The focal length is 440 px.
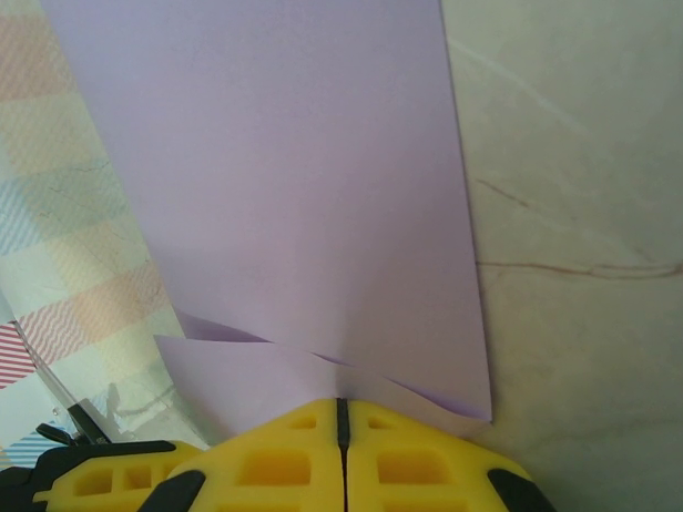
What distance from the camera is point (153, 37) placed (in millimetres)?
87

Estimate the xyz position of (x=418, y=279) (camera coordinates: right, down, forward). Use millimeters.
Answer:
(12, 4, 66)

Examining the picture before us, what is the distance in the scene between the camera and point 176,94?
0.295ft

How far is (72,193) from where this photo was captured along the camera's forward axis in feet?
0.545

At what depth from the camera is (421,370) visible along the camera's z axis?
74mm

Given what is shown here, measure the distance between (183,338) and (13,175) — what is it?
15.5 centimetres

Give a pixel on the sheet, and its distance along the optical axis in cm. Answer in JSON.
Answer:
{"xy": [267, 191], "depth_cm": 8.2}

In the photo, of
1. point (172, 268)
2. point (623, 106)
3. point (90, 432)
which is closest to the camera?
point (623, 106)

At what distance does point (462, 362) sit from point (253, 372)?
6.7 cm

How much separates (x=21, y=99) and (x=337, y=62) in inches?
6.30

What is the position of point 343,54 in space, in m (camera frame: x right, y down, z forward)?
(0.000, -0.027, 0.059)

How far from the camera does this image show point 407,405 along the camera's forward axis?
7.9cm

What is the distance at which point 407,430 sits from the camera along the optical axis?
74mm

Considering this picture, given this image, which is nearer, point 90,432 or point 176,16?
point 176,16

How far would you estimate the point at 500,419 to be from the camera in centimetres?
6.6

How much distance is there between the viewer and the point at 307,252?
0.266ft

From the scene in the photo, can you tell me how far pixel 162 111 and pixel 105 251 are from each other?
0.092 meters

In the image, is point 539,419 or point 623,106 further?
point 539,419
